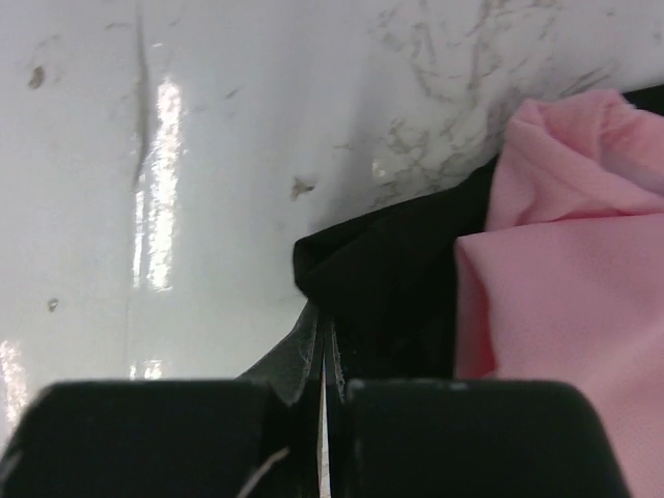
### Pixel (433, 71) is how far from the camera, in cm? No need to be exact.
The camera is 12 cm from pixel (433, 71).

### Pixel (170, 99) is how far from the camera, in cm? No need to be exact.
The camera is 12 cm from pixel (170, 99).

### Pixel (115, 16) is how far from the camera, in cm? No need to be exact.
The camera is 11 cm from pixel (115, 16).

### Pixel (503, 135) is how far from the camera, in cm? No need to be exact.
The camera is 13 cm from pixel (503, 135).

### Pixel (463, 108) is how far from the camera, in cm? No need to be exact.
The camera is 13 cm from pixel (463, 108).

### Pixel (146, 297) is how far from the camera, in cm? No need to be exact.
The camera is 15 cm from pixel (146, 297).

